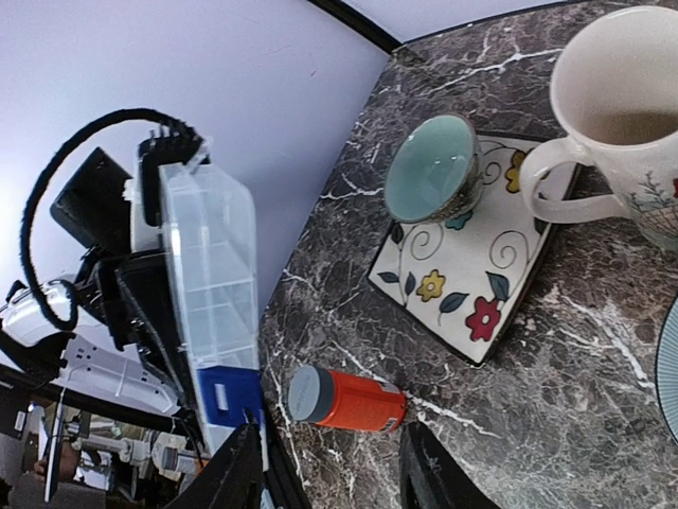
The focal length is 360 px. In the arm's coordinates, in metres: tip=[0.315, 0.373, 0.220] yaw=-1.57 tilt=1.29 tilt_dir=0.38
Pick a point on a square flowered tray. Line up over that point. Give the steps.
Square flowered tray: pixel (458, 273)
Going straight down, the gripper lands at: (572, 438)
Error right in the picture ~ -0.063 m
Error up in the picture ~ 0.174 m
Picture right, in the arm's axes = (cos(yaw), sin(yaw)) = (cos(-1.57), sin(-1.57)) = (0.001, -1.000)
Picture up, in the arm's axes = (-sin(yaw), cos(yaw)) = (1.000, 0.001)
Move = error right * picture right + error up * picture up = -0.063 * (0.001, -1.000) + 0.174 * (1.000, 0.001) = (0.174, 0.063) m
New position = tip + move = (0.315, 0.373) + (0.174, 0.063) = (0.489, 0.436) m
Distance to move = sqrt(0.174**2 + 0.063**2) = 0.185 m
Already lined up (within 0.02 m)? 0.185 >= 0.02, so no
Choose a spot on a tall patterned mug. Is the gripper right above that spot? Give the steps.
Tall patterned mug: pixel (616, 73)
Going straight down, the gripper lands at: (572, 438)
Error right in the picture ~ 0.140 m
Error up in the picture ~ 0.151 m
Picture right, in the arm's axes = (cos(yaw), sin(yaw)) = (cos(-1.57), sin(-1.57)) = (0.001, -1.000)
Picture up, in the arm's axes = (-sin(yaw), cos(yaw)) = (1.000, 0.001)
Move = error right * picture right + error up * picture up = 0.140 * (0.001, -1.000) + 0.151 * (1.000, 0.001) = (0.151, -0.140) m
New position = tip + move = (0.315, 0.373) + (0.151, -0.140) = (0.466, 0.233) m
Distance to move = sqrt(0.151**2 + (-0.140)**2) = 0.206 m
Lined up (within 0.02 m)? 0.206 >= 0.02, so no
